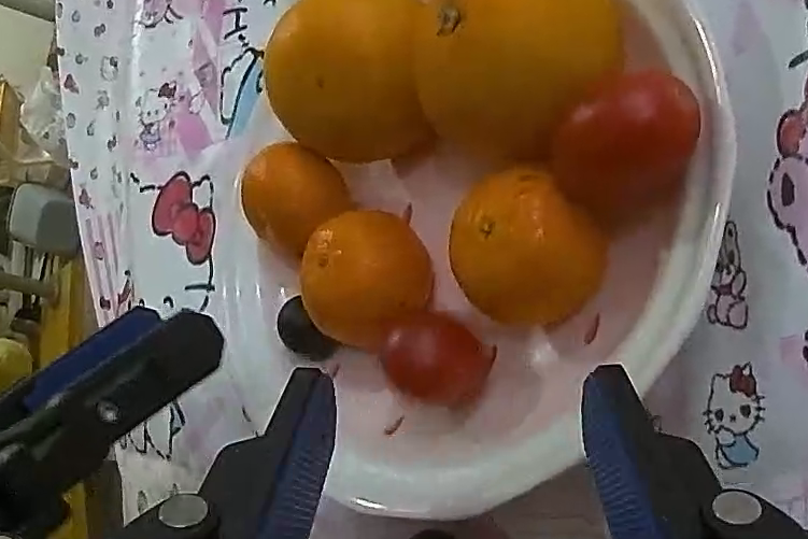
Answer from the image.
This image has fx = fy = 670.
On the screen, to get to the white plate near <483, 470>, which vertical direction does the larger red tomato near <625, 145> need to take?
Down.

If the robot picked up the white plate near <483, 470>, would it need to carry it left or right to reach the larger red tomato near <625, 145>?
Right.

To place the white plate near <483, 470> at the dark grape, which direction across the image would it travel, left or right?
Left.

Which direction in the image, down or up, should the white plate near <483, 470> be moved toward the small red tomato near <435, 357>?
Up.

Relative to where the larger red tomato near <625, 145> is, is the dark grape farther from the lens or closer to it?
Farther.

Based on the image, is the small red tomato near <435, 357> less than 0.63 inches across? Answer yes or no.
No.

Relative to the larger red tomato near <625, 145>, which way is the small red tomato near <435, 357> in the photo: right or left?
Left.

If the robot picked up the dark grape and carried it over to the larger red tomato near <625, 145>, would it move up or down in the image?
Up.

